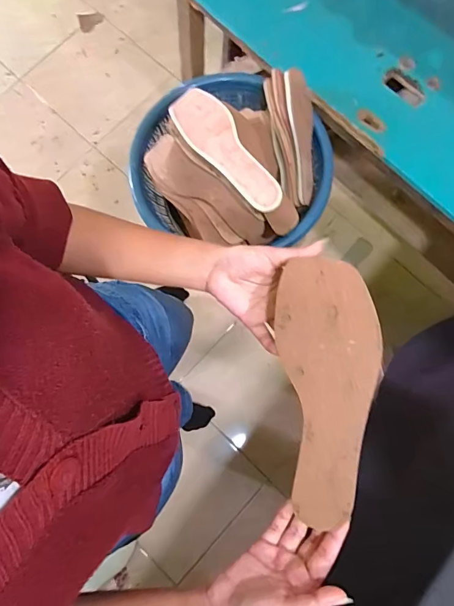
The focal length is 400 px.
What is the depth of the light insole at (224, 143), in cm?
67.7
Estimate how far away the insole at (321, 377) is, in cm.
34.6
